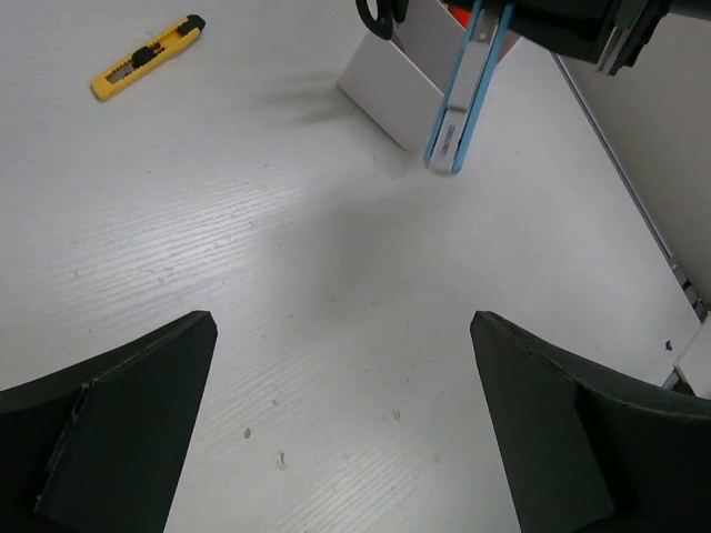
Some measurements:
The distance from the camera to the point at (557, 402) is 9 cm.
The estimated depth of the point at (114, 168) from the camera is 27 cm.
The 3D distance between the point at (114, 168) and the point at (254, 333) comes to 14 cm.
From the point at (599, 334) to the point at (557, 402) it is 43 cm.
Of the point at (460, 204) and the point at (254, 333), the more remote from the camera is the point at (460, 204).
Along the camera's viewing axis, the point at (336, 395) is 30 cm out.
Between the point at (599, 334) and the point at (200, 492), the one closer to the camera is the point at (200, 492).
